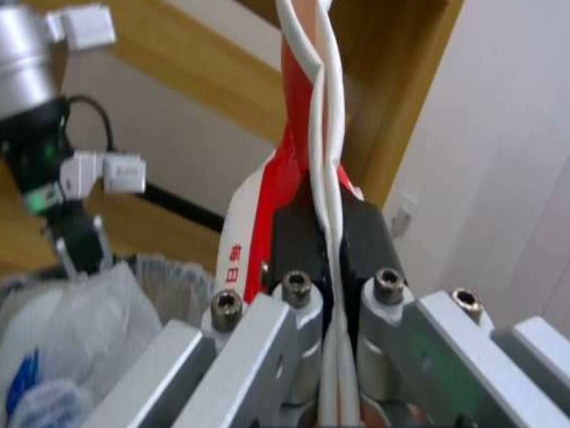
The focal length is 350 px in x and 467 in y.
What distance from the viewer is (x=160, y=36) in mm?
510

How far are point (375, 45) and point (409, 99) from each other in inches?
7.62

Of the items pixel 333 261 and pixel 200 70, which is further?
pixel 200 70

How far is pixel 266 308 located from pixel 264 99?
1.661 ft

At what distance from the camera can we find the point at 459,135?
1.337 meters

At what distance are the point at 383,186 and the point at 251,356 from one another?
564 millimetres

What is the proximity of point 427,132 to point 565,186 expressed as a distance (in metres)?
0.446

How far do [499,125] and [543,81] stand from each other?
0.208 meters

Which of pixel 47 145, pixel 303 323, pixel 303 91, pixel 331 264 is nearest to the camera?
pixel 303 323

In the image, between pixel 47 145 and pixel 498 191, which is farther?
pixel 498 191

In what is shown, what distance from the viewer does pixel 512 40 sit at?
1.259 m

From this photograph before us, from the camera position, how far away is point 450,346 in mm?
70

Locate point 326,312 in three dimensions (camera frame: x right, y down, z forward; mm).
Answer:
(12, 21, 102)

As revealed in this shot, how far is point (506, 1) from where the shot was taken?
1.214 meters

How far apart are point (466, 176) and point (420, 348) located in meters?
1.491

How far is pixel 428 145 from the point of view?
1.330 metres

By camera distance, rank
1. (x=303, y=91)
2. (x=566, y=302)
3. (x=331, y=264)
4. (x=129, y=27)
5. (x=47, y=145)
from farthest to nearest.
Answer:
(x=566, y=302) → (x=129, y=27) → (x=47, y=145) → (x=303, y=91) → (x=331, y=264)

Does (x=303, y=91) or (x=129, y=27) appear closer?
(x=303, y=91)

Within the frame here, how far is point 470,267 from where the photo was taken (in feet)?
4.889

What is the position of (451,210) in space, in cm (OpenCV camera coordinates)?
(68.2, -1.0, 141.7)

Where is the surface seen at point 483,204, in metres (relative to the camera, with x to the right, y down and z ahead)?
(0.824, -0.030, 1.427)

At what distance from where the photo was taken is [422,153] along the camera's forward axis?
1.336 meters

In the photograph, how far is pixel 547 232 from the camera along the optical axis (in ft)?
3.576
